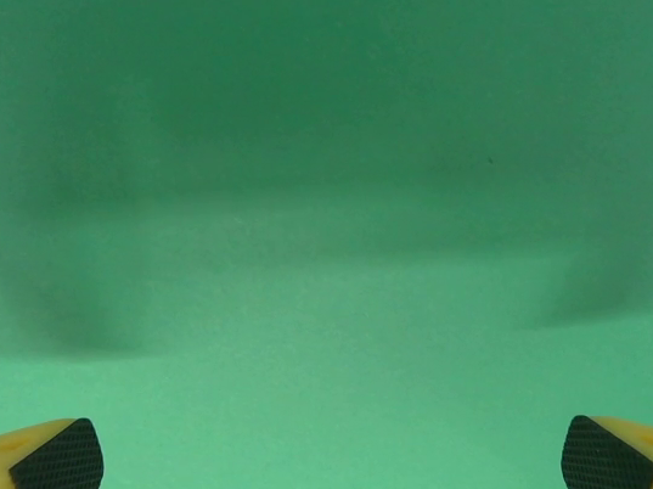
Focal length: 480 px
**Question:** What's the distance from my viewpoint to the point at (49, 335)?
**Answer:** 4.2in

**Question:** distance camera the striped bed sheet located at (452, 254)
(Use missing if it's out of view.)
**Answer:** missing

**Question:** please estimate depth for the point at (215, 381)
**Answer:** 4.6in

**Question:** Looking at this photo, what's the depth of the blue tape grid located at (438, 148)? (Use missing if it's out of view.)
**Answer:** missing

